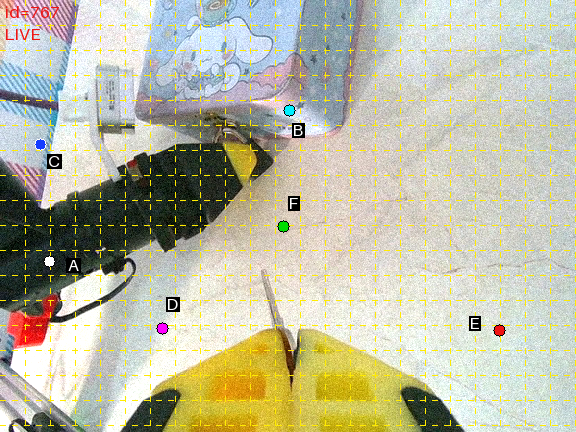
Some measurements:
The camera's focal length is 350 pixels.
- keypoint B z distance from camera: 234 millimetres.
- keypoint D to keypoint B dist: 259 millimetres.
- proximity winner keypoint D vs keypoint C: Keypoint D.
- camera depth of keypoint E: 192 millimetres.
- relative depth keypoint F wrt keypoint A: 62 millimetres.
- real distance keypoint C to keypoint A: 569 millimetres.
